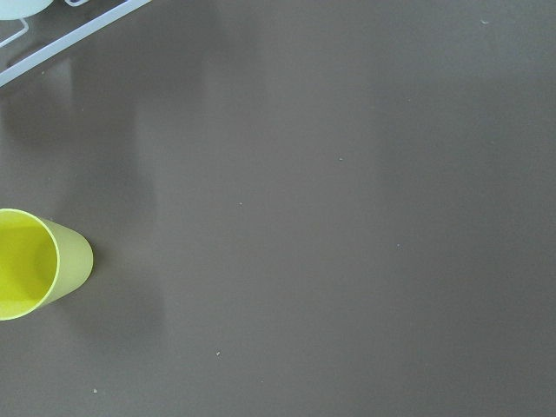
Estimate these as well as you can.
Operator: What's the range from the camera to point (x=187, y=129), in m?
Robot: 0.372m
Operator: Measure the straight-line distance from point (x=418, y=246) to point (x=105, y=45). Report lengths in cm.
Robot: 34.5cm
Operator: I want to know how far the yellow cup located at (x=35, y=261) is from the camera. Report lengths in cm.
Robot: 34.5cm
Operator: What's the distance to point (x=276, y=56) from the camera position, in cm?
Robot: 38.3cm
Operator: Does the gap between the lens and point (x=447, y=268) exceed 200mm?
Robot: yep
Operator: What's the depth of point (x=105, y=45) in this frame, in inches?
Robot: 14.9in
